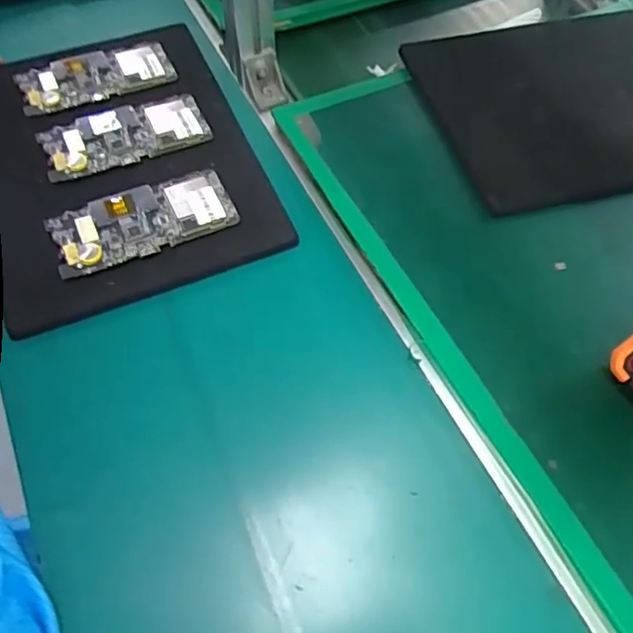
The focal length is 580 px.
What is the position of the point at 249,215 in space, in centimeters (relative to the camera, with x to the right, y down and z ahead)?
(-6.1, -9.2, 52.5)

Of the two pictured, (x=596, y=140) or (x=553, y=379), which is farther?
(x=596, y=140)

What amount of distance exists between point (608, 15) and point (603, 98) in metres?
0.159

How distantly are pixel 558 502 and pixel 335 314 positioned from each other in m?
0.221

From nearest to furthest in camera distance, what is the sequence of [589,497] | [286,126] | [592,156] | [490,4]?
[589,497] < [592,156] < [286,126] < [490,4]

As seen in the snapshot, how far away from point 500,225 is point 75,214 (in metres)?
0.378

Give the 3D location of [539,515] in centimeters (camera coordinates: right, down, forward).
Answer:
(15.1, 13.4, 38.8)

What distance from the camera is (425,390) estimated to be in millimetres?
447

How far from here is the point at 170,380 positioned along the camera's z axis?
1.548ft

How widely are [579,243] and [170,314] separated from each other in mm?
358

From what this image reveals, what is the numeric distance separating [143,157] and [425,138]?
280 mm

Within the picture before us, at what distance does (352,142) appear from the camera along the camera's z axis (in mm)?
569

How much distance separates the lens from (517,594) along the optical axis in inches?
15.03

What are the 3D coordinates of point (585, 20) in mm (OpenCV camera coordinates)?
(308, -340, 657)

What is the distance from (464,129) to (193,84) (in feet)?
0.952

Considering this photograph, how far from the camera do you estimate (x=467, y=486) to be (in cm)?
41.7

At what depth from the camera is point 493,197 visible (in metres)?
0.520

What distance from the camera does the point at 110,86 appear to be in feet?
1.996

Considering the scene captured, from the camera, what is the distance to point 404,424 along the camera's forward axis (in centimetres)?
44.8

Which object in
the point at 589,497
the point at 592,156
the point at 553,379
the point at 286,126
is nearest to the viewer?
the point at 589,497

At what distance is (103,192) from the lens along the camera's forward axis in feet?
1.728

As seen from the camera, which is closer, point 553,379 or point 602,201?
point 553,379

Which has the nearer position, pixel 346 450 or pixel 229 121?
pixel 346 450
